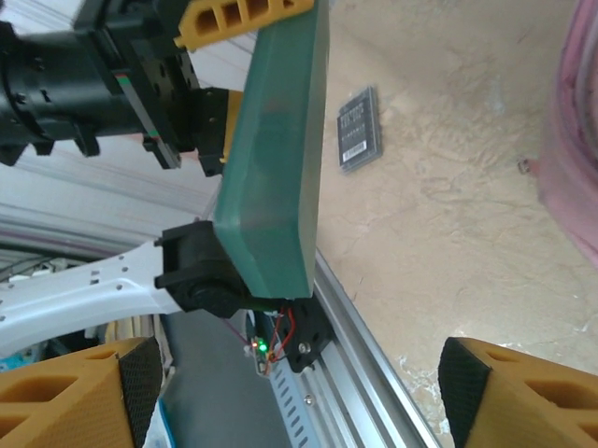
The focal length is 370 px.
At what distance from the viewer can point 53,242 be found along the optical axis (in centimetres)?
62.2

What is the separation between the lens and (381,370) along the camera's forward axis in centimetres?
31.6

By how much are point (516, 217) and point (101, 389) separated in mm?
267

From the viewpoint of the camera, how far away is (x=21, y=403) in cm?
6.2

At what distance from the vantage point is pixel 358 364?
1.102ft

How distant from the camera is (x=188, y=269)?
0.339 metres

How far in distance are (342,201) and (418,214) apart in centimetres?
10.3

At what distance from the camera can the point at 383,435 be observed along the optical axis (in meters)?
0.299

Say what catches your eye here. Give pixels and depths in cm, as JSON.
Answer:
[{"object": "case", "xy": [276, 159], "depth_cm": 12.5}]

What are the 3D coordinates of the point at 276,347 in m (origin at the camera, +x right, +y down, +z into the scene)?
(-0.024, 0.149, 0.435)

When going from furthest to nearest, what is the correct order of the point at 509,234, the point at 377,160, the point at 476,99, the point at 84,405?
the point at 377,160
the point at 476,99
the point at 509,234
the point at 84,405

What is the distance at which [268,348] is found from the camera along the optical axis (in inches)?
17.39

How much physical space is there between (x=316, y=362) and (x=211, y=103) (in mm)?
277

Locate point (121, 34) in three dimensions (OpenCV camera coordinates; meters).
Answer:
(-0.073, -0.079, 0.153)

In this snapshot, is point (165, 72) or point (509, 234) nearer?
point (165, 72)

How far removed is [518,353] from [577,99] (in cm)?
14.9

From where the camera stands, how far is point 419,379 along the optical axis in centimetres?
28.5

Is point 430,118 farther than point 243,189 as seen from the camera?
Yes
